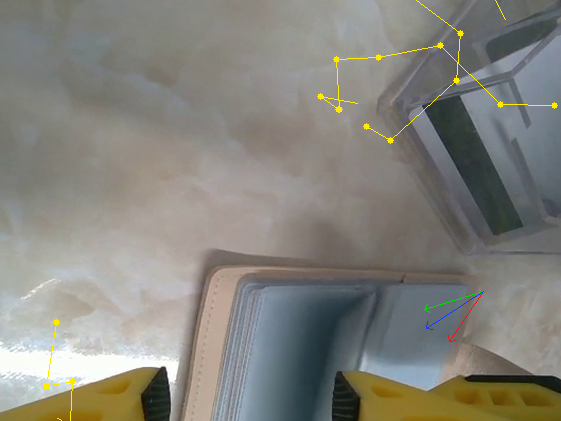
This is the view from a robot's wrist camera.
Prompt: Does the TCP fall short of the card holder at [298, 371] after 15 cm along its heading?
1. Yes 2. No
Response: 2. No

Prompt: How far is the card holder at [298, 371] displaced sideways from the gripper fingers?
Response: 2.0 cm to the right

